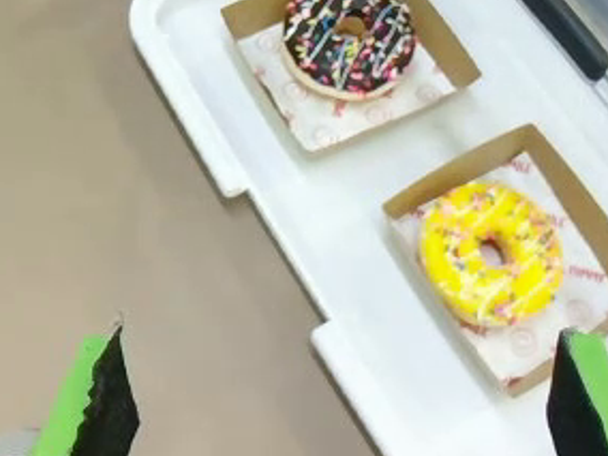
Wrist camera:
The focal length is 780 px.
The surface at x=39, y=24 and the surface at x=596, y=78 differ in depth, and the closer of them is the surface at x=596, y=78.
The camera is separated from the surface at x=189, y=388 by four hundred fifty millimetres.
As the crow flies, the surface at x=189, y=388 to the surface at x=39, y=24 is two hundred eighty-nine millimetres.
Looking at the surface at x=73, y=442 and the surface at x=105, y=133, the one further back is the surface at x=105, y=133.
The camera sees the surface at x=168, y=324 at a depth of four hundred sixty-five millimetres.
